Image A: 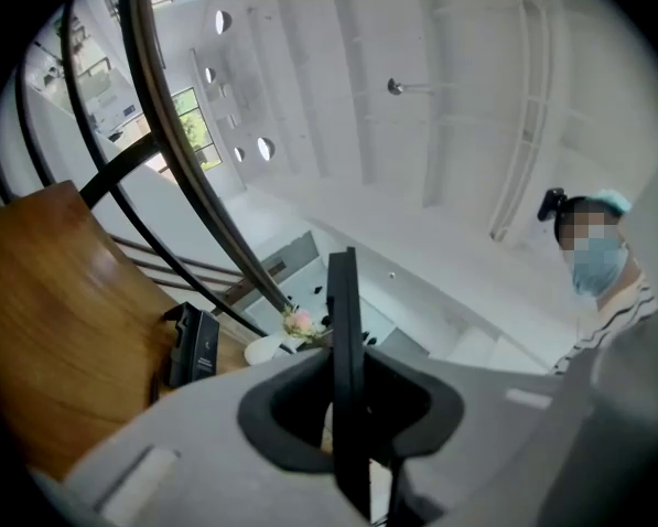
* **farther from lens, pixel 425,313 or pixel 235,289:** Pixel 425,313
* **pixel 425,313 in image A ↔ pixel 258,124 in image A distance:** 6.68 meters
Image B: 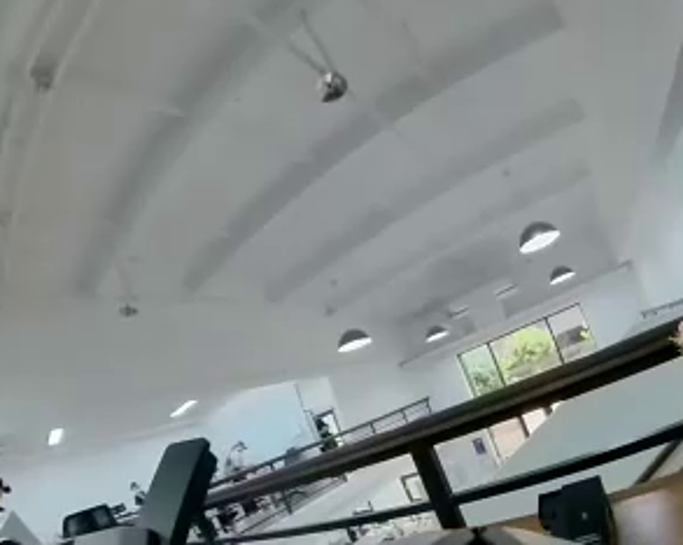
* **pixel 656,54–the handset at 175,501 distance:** 2.72 meters
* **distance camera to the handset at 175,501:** 0.21 meters
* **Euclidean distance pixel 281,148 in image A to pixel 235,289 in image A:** 4.12 meters
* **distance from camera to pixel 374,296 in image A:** 3.92 meters
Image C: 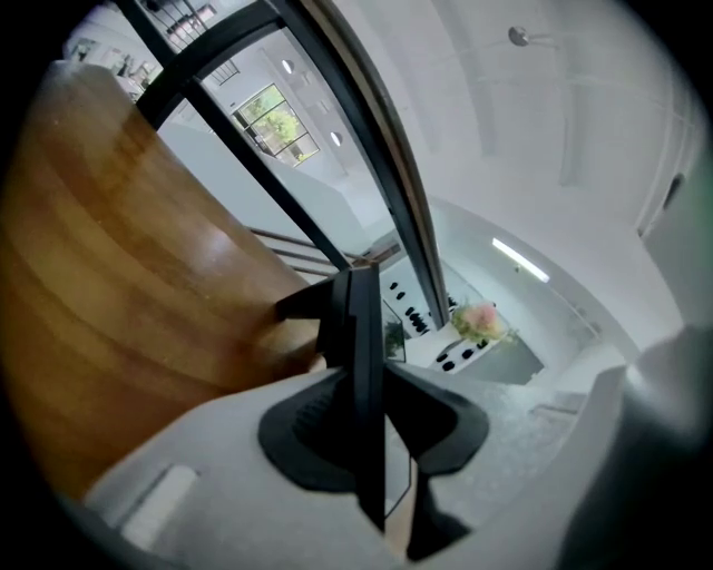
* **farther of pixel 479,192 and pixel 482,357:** Pixel 482,357
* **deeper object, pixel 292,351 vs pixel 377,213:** Pixel 377,213
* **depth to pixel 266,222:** 1.48 meters
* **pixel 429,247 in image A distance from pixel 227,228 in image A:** 2.18 meters
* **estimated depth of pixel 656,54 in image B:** 1.49 meters
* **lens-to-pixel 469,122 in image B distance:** 3.89 meters
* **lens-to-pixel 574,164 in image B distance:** 4.31 meters
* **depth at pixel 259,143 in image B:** 3.77 meters
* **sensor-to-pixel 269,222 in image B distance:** 4.93 meters
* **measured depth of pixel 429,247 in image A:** 1.95 meters
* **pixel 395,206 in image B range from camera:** 5.02 meters
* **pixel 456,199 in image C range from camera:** 2.06 meters
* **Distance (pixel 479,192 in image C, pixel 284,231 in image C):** 2.56 meters
